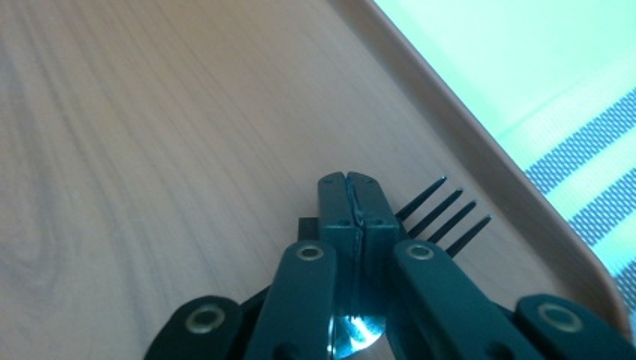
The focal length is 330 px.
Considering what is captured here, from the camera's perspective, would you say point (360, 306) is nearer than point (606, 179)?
Yes

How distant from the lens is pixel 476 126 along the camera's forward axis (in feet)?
0.36

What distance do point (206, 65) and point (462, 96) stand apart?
103 mm

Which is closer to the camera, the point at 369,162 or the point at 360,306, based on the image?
the point at 360,306

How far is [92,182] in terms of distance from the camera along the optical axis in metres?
0.12

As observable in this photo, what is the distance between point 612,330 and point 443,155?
0.252 ft

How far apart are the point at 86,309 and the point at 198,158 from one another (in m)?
0.06

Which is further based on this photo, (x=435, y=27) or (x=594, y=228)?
(x=435, y=27)

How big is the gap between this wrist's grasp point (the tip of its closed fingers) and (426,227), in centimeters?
3.1

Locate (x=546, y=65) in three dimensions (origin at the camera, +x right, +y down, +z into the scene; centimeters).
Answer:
(9.6, -4.8, 13.5)

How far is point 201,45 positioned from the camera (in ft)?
0.43

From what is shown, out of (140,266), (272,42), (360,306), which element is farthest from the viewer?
(272,42)

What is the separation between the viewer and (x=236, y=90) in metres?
0.13

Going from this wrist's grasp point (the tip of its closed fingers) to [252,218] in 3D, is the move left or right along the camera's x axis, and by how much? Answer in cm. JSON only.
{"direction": "left", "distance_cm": 3.1}

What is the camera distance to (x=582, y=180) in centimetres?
12.2

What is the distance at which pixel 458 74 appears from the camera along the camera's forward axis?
0.436ft

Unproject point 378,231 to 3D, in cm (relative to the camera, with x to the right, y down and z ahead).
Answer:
(1.4, 1.2, 7.6)

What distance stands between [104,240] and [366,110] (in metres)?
0.10

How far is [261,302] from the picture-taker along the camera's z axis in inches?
2.51

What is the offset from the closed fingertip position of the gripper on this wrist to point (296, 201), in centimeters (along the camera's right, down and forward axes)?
(-1.6, 0.1, 0.4)

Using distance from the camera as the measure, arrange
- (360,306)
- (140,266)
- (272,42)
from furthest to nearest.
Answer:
1. (272,42)
2. (140,266)
3. (360,306)

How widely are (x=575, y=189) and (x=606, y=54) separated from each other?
0.208 feet

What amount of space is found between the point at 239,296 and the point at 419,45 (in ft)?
0.39

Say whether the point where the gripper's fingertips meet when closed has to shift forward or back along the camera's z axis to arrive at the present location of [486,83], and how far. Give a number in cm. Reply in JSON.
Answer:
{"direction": "forward", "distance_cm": 2.0}

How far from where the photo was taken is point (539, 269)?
0.11 m

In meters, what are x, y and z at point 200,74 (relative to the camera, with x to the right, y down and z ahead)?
(-0.046, -0.042, 0.128)

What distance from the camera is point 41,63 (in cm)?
12.8
